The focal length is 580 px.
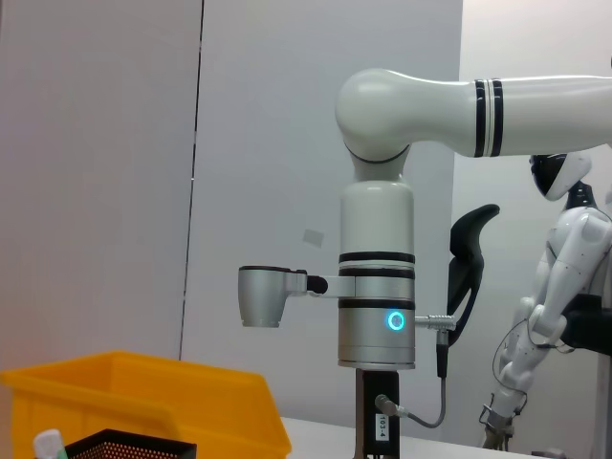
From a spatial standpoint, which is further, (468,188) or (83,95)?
(468,188)

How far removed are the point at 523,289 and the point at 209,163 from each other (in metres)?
1.852

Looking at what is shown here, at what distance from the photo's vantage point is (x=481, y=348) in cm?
243.2

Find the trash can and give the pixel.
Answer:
[144,392]

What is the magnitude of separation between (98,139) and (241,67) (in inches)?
11.85

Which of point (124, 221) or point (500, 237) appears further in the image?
point (500, 237)

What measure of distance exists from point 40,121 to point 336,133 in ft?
1.393

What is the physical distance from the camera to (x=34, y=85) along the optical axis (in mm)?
577

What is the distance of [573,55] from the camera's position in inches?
92.56

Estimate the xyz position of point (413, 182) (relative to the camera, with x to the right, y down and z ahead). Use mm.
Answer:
(167, -73, 854)

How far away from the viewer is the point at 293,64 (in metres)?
0.886

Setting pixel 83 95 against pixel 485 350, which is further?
pixel 485 350

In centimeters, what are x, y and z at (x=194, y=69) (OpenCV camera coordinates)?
(-16.1, -25.1, 90.2)

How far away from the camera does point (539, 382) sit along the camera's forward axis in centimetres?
221.9

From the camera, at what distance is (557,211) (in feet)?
7.716

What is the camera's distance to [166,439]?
0.394 m

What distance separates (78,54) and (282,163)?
33.9cm

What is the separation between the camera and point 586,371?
7.081ft
